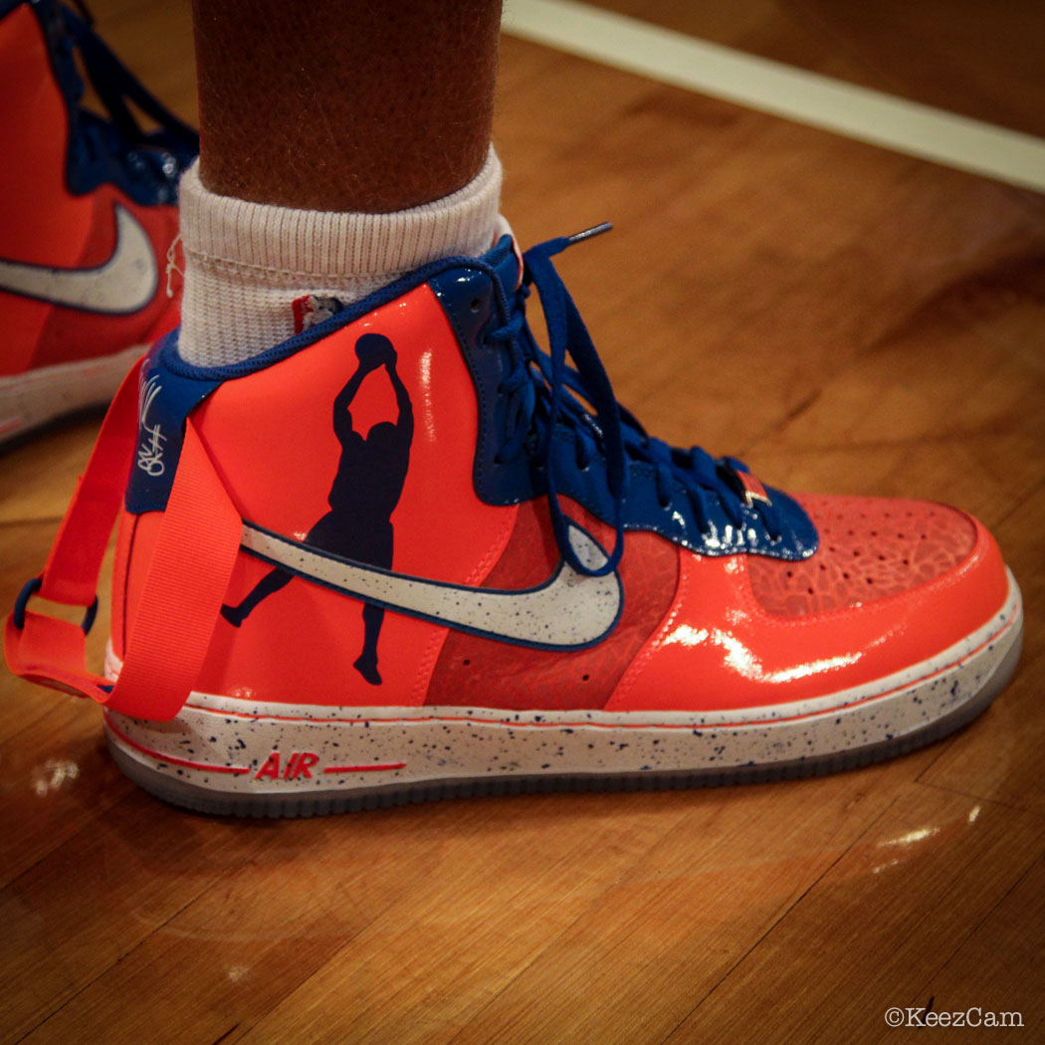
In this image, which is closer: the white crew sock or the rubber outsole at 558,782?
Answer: The white crew sock.
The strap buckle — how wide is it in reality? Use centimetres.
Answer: 3.0cm.
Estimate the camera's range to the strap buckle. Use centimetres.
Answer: 65.5cm.
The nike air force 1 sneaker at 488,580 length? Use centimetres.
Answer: 33.7cm.
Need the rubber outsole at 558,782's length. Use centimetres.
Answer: 31.6cm.
